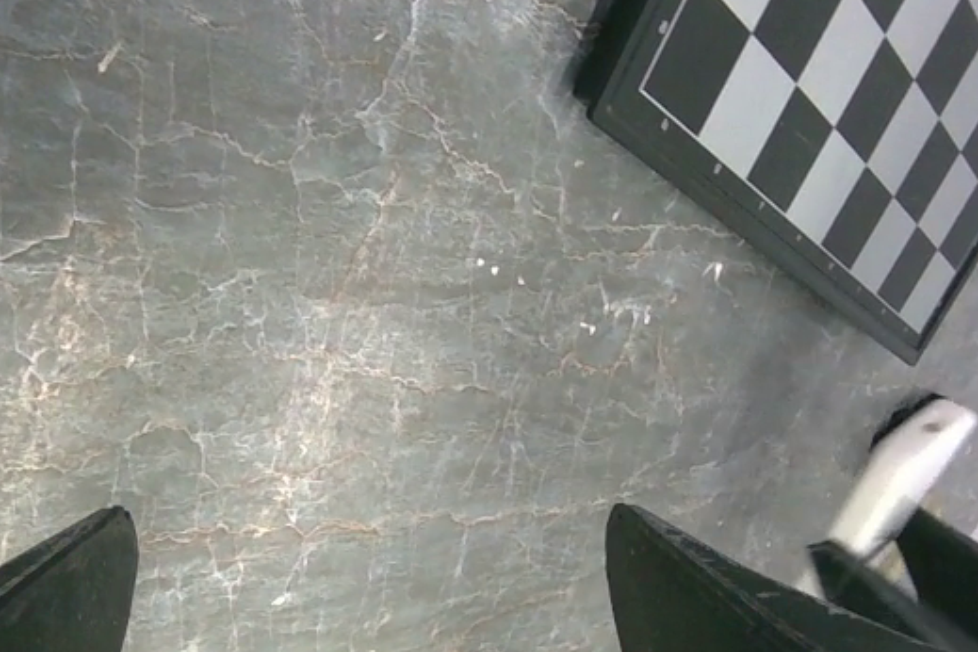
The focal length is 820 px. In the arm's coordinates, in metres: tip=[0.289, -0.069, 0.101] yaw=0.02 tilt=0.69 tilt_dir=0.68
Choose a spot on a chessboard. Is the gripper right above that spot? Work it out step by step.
Chessboard: at (839, 95)
Spot straight below the gripper: (180, 353)
Offset right in the picture ≈ 0.251 m
Offset up in the picture ≈ 0.053 m
Picture right, in the arm's axes = (cos(yaw), sin(yaw)) = (cos(0.02), sin(0.02)) = (1.000, 0.020)
Picture up, in the arm's axes = (-sin(yaw), cos(yaw)) = (-0.020, 1.000)
Move = offset right · picture right + offset up · picture up = 0.251 · (1.000, 0.020) + 0.053 · (-0.020, 1.000) = (0.250, 0.058) m
Goal = tip + move = (0.289, -0.069) + (0.250, 0.058) = (0.539, -0.011) m
Distance to move = √(0.250² + 0.058²) = 0.257 m
Lined up (within 0.02 m)? 0.257 ≥ 0.02, so no
